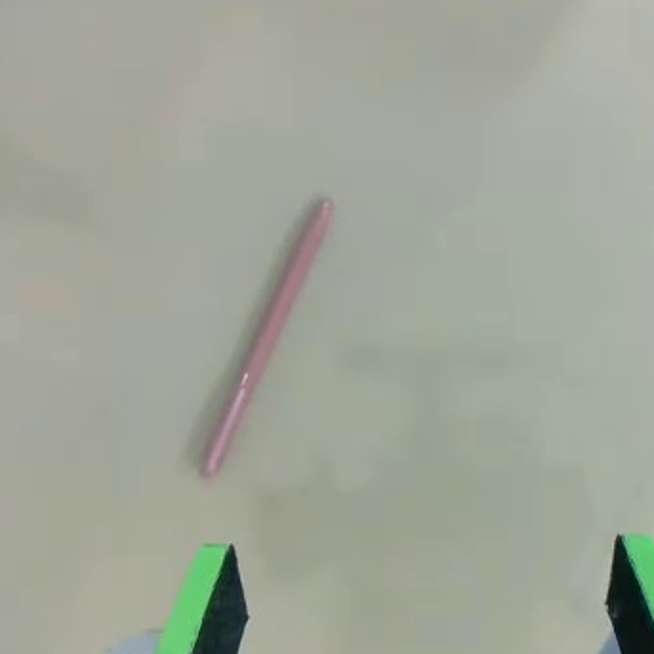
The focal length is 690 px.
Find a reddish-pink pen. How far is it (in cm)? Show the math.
Pixel: (315, 229)
Opposite edges: (204, 475), (328, 200)
Size in pixels = sqrt((328 - 204)^2 + (475 - 200)^2) = 302 px
Actual size: about 14.1 cm
Distance from the camera = focal length * actual size / size in pixels = 690 * 14.1 / 302 = 32.2 cm
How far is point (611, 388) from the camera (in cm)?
36.5
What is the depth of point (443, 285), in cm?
34.0
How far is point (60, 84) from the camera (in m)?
0.288
